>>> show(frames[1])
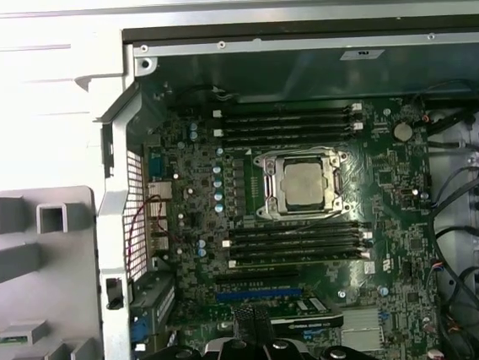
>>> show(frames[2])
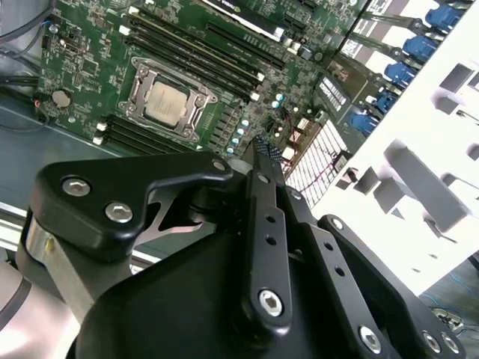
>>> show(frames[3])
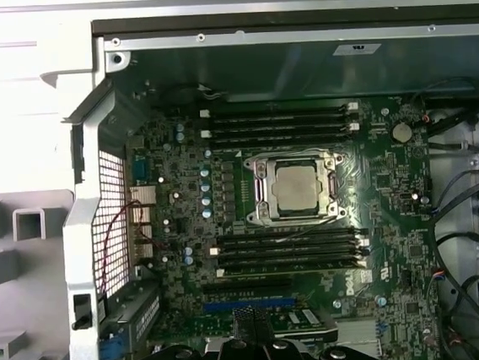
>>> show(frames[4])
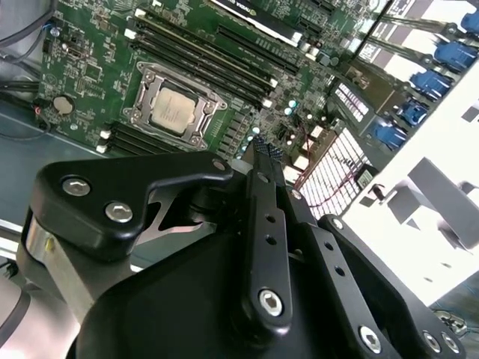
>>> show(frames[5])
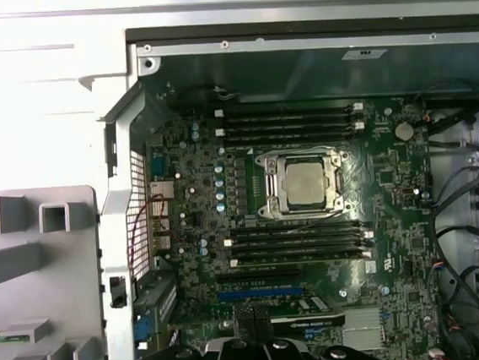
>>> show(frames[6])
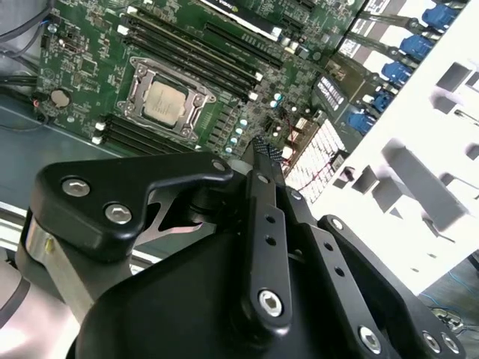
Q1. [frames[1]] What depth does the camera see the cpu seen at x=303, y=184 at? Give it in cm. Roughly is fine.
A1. 36

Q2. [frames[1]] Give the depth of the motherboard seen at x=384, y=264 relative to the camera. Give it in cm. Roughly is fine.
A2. 36

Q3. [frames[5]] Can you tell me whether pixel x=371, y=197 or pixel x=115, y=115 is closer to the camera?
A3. pixel x=115, y=115

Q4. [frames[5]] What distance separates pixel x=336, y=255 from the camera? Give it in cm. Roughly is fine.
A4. 36

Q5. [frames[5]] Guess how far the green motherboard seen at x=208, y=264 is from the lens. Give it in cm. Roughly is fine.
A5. 36

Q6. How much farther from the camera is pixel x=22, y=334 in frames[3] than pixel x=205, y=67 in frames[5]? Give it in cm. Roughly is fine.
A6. 8

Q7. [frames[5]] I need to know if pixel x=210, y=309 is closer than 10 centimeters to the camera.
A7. No

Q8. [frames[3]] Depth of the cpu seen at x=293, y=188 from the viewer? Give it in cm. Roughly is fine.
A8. 34

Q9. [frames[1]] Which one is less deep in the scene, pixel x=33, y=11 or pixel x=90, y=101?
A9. pixel x=90, y=101

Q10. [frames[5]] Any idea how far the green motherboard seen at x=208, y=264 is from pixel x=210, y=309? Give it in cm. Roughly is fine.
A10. 5

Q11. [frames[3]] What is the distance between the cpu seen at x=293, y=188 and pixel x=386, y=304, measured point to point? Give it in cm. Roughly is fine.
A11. 15

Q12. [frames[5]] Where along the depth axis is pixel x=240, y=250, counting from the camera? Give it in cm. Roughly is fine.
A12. 35

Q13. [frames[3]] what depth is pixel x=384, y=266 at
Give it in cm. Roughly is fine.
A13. 34

